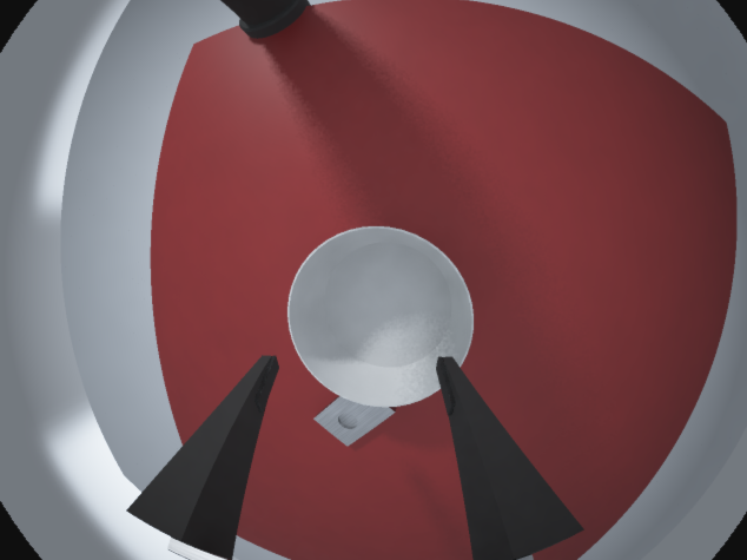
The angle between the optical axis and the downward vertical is 14°.
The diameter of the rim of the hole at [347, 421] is 2 cm.
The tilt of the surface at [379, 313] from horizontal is 0°.
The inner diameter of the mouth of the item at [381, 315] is 13 cm.
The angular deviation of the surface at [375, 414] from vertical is 90°.
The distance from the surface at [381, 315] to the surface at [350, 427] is 13 cm.
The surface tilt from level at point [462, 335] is 82°.
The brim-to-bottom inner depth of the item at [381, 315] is 5 cm.
